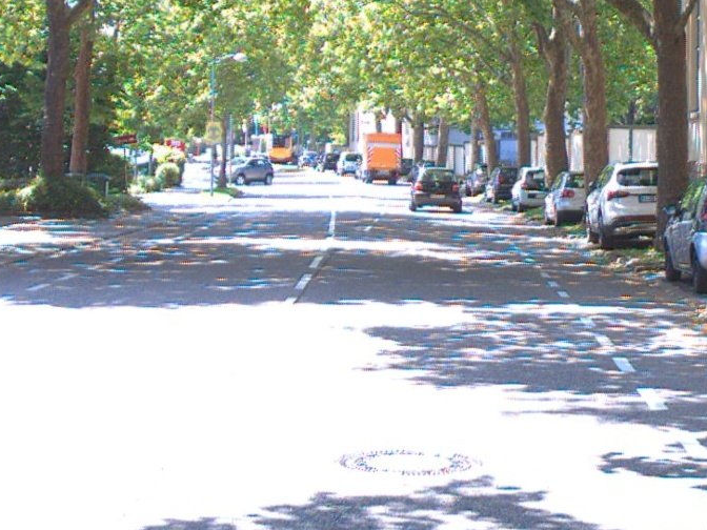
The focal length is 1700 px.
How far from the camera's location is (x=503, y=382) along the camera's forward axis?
1256 centimetres

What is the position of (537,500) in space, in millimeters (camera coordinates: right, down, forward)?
(886, 1082, 8215)

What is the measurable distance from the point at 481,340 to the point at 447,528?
27.2 ft

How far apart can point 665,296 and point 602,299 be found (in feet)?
4.03

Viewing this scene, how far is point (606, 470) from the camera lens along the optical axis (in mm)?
8914

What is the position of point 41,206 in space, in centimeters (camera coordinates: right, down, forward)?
(-803, -147, 4480)

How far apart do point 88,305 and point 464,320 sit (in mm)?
4471

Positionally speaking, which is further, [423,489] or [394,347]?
[394,347]

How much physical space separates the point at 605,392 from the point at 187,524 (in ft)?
16.8

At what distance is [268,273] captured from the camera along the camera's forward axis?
2462 centimetres

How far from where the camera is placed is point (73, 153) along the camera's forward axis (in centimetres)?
5315

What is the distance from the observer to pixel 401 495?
8317 millimetres

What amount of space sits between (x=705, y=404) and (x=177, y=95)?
2722 inches

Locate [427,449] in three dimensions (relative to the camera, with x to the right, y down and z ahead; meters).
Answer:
(0.42, 1.00, 9.70)

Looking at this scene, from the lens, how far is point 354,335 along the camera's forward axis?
635 inches

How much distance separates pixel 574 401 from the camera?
11563 millimetres

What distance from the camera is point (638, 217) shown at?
32.8 metres

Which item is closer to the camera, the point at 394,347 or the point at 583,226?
the point at 394,347

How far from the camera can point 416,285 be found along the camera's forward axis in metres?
23.0

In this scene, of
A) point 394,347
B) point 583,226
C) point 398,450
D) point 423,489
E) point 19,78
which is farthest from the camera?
point 19,78

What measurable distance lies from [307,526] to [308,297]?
1322 cm

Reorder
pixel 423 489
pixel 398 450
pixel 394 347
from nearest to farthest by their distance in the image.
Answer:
pixel 423 489 → pixel 398 450 → pixel 394 347

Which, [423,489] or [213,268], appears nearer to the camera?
[423,489]
